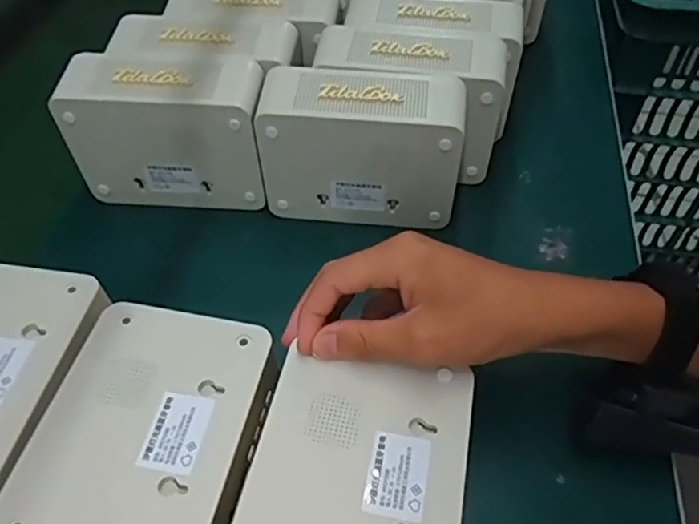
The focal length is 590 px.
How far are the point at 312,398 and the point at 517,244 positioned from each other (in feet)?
0.710

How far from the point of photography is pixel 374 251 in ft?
0.991

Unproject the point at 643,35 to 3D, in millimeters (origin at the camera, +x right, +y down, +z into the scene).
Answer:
(281, -217, 564)

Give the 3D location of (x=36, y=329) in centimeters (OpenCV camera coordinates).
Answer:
(-17.9, 3.9, 33.8)

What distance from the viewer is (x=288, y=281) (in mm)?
438

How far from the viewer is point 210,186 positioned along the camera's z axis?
17.79 inches

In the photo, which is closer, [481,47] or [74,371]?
[74,371]

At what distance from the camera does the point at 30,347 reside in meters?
0.331

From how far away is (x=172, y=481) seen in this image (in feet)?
0.934

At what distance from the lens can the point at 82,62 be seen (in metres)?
0.416

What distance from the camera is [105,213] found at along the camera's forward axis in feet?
1.520

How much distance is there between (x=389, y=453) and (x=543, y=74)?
411 millimetres

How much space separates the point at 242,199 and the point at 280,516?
253 millimetres

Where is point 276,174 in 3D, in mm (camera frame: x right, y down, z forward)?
(-53, -64, 432)

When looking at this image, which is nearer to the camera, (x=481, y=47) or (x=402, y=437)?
(x=402, y=437)

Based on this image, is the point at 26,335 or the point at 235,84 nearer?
the point at 26,335

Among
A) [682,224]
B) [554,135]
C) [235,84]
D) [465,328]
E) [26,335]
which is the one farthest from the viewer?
[682,224]

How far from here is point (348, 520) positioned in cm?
27.3

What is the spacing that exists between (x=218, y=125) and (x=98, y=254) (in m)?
0.139

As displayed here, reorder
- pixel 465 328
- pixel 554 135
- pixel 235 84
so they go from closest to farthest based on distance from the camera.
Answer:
pixel 465 328 → pixel 235 84 → pixel 554 135

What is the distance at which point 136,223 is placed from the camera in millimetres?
461

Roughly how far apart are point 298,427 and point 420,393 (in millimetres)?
66

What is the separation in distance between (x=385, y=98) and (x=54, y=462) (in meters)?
0.282
